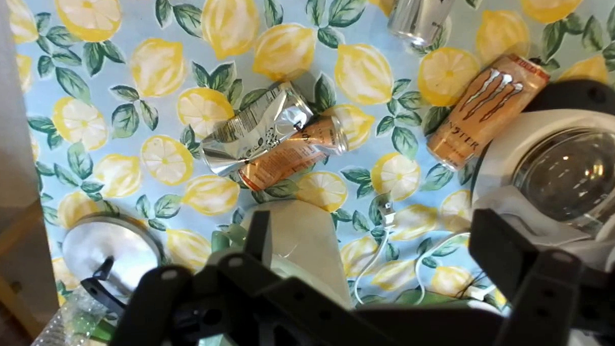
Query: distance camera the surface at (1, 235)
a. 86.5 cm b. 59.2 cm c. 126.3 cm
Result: c
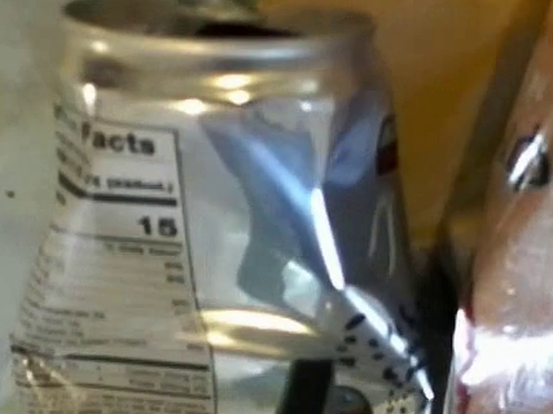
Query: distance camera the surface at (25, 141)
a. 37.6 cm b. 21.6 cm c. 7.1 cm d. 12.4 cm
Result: b
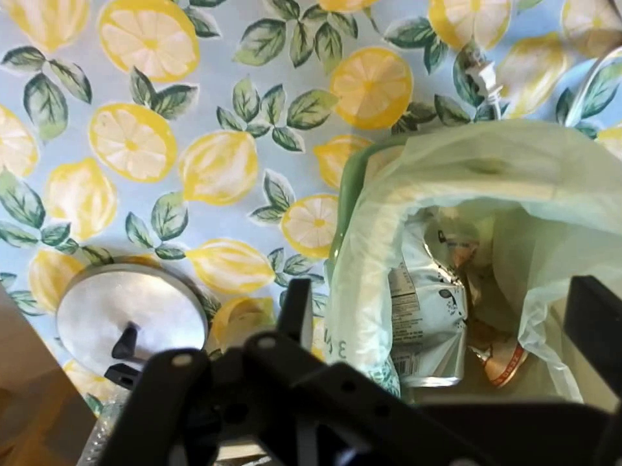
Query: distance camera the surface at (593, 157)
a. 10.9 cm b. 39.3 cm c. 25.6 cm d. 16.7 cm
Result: c
